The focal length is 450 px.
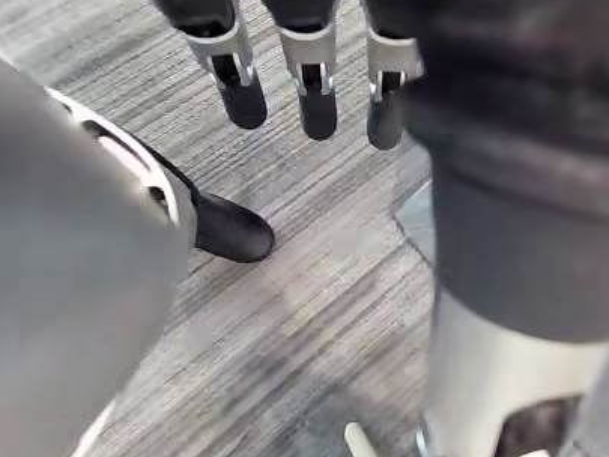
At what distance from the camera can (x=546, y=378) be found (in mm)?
59

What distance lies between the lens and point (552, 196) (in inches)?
1.82

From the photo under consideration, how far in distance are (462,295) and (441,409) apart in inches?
0.93

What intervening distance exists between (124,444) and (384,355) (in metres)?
0.31

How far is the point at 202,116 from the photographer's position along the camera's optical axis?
0.58 metres

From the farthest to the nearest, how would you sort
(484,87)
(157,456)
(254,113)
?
(157,456) → (254,113) → (484,87)

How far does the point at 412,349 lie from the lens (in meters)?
0.59

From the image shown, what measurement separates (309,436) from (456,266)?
0.56 metres

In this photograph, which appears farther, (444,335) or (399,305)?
(399,305)

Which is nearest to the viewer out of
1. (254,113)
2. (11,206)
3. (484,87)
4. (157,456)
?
(484,87)

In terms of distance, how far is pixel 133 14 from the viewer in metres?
0.60

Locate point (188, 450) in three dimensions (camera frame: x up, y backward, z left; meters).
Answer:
(-0.254, -0.548, 0.131)

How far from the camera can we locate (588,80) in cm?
4.2

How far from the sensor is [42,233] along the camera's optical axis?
0.14 meters

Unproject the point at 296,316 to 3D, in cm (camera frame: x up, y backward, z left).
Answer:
(-11.0, -57.2, 0.9)

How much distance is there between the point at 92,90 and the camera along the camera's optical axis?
22.97 inches

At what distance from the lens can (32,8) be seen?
0.59 m

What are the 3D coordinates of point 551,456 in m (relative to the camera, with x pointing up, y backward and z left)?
(-0.037, -0.069, -0.040)

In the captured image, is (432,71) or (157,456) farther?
(157,456)

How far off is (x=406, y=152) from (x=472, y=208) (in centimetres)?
57.6

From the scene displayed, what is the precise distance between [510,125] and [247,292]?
0.54 metres

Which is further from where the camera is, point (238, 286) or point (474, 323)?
point (238, 286)

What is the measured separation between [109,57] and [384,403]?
1.801 feet
